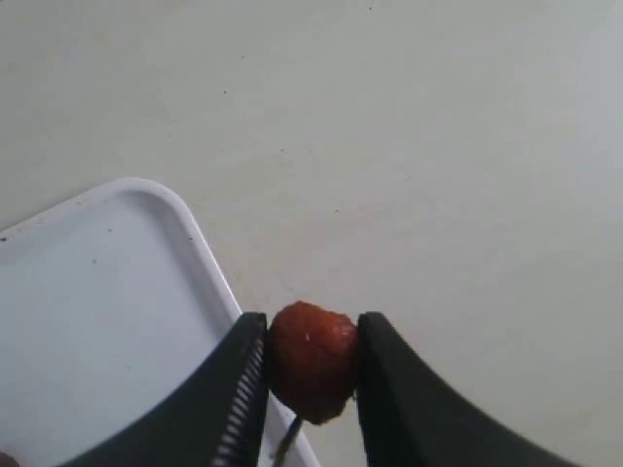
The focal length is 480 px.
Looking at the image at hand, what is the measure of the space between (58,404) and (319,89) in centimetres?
20.8

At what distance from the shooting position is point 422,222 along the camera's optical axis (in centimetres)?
25.8

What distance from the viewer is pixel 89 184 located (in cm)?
24.4

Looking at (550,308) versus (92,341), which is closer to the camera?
(92,341)

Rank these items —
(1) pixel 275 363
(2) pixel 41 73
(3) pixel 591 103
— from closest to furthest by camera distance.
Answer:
(1) pixel 275 363 < (2) pixel 41 73 < (3) pixel 591 103

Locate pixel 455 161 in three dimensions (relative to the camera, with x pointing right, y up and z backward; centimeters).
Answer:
(7.8, 2.9, -25.9)

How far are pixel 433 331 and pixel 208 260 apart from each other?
125mm

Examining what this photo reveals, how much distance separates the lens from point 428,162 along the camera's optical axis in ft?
0.846

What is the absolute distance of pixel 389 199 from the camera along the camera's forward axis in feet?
0.841

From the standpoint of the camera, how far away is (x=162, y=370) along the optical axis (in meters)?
0.247

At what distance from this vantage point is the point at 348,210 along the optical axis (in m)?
0.255

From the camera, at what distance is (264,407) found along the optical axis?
11.3 centimetres

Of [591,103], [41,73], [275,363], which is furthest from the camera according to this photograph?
[591,103]

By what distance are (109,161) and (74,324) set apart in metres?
0.084

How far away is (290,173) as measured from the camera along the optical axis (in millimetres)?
252

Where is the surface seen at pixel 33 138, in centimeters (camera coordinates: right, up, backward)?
(-13.8, 3.8, -24.2)

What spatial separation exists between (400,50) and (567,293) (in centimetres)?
16.0

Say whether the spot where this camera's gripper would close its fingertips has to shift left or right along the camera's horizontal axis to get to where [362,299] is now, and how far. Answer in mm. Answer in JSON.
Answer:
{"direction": "right", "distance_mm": 27}

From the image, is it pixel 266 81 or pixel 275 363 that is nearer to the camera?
pixel 275 363

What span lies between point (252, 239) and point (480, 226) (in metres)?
0.123

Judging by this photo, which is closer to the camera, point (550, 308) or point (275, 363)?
point (275, 363)

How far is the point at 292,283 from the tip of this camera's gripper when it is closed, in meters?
0.133

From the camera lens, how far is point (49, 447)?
242 millimetres

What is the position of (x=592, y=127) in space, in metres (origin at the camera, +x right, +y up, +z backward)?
(0.154, 0.048, -0.265)

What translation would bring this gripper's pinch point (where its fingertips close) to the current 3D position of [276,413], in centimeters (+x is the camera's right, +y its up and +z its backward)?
(-1.8, -6.9, -12.9)

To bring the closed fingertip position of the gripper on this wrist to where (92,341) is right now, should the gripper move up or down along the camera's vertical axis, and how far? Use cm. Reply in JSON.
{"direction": "down", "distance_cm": 3.0}

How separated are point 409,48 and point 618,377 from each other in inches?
8.46
